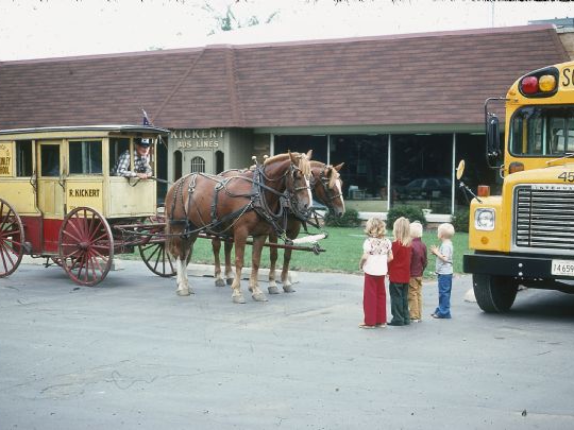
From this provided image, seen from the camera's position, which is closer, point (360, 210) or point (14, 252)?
point (14, 252)

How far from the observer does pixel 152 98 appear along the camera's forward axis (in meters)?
27.5

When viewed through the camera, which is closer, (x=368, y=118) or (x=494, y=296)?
(x=494, y=296)

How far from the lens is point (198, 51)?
91.0 ft

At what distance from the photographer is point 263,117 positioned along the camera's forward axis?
25.6m

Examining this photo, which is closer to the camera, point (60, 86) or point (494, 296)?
point (494, 296)

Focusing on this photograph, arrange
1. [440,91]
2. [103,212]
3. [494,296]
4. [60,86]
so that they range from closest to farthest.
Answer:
[494,296] < [103,212] < [440,91] < [60,86]

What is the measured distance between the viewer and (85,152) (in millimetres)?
13777

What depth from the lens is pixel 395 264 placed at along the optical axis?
1000cm

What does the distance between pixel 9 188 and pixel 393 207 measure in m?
13.4

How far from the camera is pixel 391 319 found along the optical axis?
1052 cm

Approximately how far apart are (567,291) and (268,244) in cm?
435

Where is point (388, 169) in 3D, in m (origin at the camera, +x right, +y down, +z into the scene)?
(3.25, -1.46, 25.27)

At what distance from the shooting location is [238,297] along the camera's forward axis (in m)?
11.8

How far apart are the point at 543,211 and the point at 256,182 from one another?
4322mm

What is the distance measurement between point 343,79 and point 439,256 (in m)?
15.6

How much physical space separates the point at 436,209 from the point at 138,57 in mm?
12212

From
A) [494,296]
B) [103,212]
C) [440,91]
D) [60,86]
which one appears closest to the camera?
[494,296]

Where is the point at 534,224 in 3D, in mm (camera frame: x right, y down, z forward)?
(3129, 121, 9996)

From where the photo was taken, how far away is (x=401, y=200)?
25239 mm

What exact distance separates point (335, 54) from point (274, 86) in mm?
2227

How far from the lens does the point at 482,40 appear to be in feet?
77.9

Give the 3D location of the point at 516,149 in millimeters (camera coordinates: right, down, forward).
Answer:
(3252, -935, 11208)
